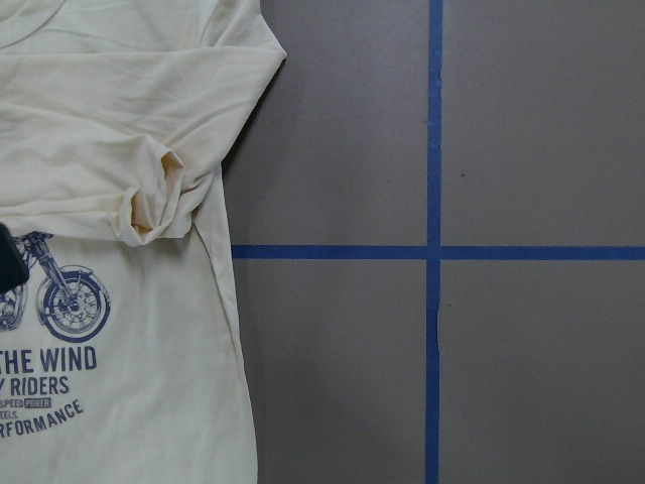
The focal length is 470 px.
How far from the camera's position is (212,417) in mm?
335

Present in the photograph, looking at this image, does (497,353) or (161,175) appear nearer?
(161,175)

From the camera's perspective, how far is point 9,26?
13.37 inches

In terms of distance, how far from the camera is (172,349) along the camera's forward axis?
336 mm

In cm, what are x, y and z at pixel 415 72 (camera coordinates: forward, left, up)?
(34.4, -6.8, 12.4)

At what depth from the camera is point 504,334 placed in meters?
0.342

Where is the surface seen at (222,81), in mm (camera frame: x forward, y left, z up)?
(323, 70, 110)

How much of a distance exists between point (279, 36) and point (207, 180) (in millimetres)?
121

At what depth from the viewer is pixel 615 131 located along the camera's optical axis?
0.346 m

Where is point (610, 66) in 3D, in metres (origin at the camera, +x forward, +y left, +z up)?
(0.347, -0.214, 0.130)

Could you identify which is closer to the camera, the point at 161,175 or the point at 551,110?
the point at 161,175

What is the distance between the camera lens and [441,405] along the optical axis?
341 mm

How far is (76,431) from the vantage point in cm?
33.3

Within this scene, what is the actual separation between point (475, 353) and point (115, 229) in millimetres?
270

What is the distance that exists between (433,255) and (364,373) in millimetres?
100

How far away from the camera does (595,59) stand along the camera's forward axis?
347 mm

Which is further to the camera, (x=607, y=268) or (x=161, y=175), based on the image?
(x=607, y=268)

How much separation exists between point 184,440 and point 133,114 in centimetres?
23.6

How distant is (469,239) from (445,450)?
0.155 m

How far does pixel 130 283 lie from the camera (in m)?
0.336

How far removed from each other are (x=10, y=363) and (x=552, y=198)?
0.412m
